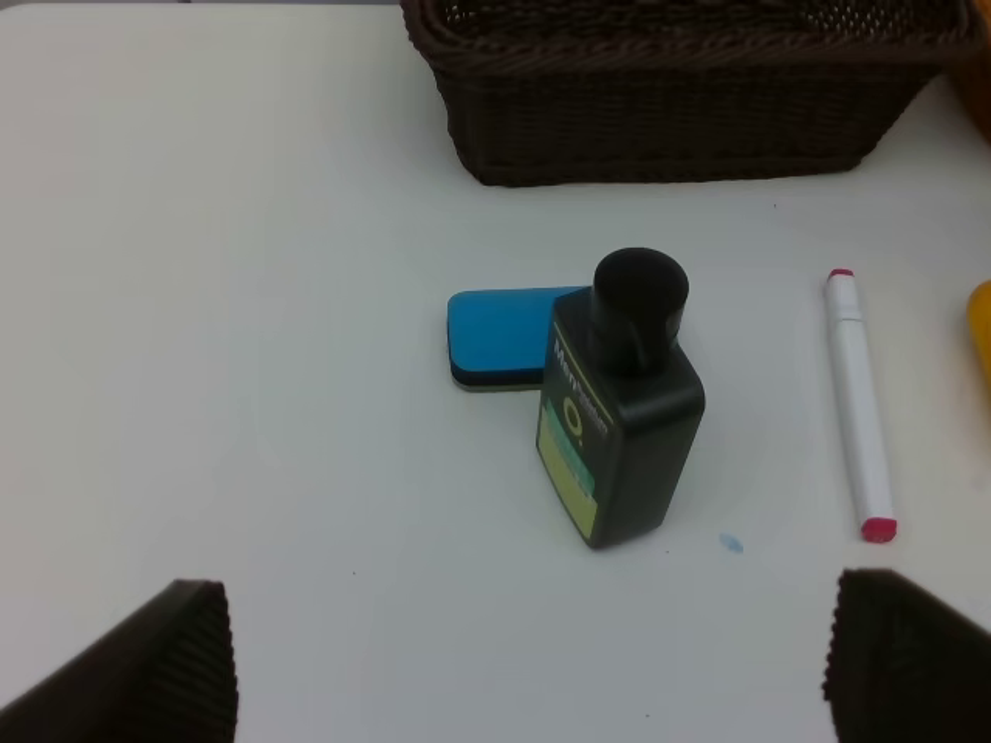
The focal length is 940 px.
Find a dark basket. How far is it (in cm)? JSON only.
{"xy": [562, 92], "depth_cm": 45.6}
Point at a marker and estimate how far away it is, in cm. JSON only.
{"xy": [847, 336], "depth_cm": 46.2}
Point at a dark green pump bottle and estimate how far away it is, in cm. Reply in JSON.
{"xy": [624, 395], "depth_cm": 32.4}
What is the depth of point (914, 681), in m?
0.100
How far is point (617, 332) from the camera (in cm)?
30.9
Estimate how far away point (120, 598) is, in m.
0.377
